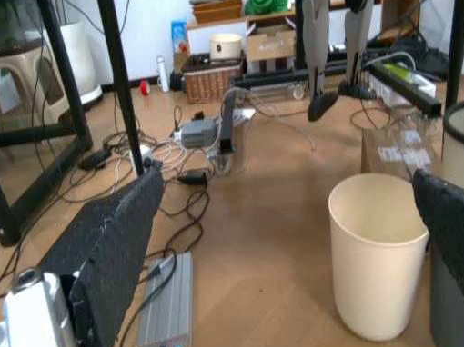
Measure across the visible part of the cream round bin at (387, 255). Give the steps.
Physical size ≈ 19.2 cm
Edges: (332, 259), (423, 254)
Size in the image = √((423 - 332)² + (259 - 254)²) = 91 px
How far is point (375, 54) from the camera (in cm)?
194.8
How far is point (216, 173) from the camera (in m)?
1.400
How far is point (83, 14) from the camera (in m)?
2.464
